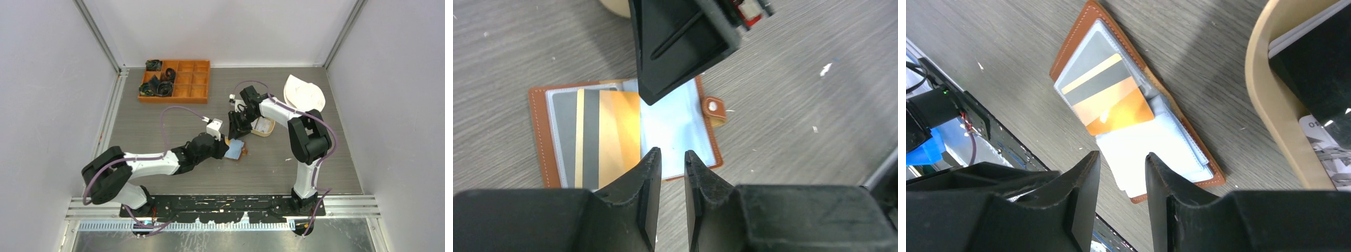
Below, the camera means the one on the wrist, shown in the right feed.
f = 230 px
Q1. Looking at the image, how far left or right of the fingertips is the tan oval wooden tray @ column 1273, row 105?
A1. right by 6.5 cm

